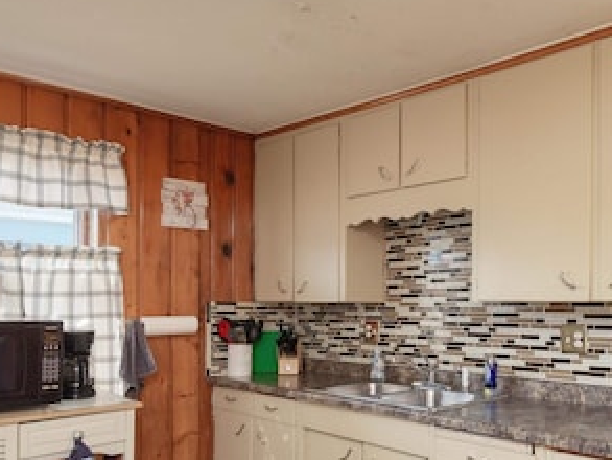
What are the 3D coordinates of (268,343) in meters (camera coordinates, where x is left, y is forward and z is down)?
(0.21, 3.53, 0.69)

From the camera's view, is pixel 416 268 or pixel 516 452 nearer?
pixel 516 452

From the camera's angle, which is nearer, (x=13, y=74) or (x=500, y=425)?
(x=500, y=425)

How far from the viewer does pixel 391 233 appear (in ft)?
10.5

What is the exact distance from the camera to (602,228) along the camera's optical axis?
1974 millimetres

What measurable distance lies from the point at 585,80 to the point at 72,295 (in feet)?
7.93

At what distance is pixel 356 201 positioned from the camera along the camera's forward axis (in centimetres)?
300

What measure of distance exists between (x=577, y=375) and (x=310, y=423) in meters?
1.20

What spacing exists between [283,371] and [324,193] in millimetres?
1011

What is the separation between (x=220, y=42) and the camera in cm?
249

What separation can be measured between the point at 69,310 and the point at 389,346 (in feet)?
5.20

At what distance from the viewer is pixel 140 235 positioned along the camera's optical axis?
3.24 m

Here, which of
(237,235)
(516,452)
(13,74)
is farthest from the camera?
(237,235)

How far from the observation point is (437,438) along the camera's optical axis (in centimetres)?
207

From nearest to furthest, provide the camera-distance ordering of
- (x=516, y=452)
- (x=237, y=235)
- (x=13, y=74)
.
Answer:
(x=516, y=452), (x=13, y=74), (x=237, y=235)

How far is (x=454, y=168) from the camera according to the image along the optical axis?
8.28 feet

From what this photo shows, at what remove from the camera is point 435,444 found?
2073 mm

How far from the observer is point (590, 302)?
2082 millimetres

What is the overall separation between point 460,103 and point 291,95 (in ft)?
2.88

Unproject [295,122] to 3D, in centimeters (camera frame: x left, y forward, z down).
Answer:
(4, 346, -58)

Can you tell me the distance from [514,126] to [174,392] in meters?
2.20

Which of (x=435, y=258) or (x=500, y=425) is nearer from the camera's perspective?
(x=500, y=425)

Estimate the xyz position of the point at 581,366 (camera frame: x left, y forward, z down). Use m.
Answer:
(-1.13, 2.26, 0.56)
